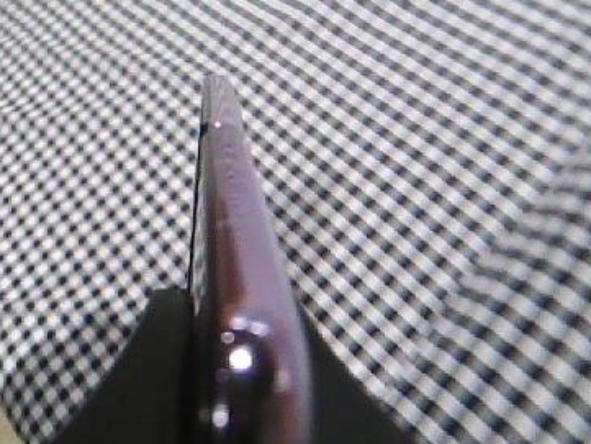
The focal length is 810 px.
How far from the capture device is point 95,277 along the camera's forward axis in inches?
31.71

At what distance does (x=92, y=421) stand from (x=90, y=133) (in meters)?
0.85

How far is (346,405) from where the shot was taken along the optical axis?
0.09m

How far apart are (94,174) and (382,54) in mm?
332

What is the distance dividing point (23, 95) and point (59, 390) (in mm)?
393

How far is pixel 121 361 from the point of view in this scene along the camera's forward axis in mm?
93

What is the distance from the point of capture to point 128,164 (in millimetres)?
858

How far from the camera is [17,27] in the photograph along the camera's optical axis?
41.33 inches

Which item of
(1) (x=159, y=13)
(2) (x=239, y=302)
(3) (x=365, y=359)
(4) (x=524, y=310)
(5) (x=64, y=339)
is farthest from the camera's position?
(1) (x=159, y=13)

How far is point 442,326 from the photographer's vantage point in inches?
23.84

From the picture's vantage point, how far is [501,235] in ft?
2.26

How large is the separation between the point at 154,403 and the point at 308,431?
16mm

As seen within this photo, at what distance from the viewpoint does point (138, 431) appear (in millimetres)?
80

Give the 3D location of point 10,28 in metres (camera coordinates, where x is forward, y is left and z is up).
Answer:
(1.053, 0.384, 0.260)

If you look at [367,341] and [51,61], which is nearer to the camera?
[367,341]

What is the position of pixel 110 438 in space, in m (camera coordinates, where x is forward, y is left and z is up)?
(0.078, 0.018, -0.021)

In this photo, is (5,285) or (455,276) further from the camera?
(5,285)

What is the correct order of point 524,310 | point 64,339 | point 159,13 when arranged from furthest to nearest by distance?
point 159,13 → point 64,339 → point 524,310

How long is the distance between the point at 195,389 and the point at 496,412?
38.7 centimetres

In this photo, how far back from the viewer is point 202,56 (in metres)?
0.89

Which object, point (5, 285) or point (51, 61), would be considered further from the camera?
point (51, 61)

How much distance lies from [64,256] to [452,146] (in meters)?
0.40

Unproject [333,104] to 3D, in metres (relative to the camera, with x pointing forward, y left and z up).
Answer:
(0.803, -0.037, 0.116)
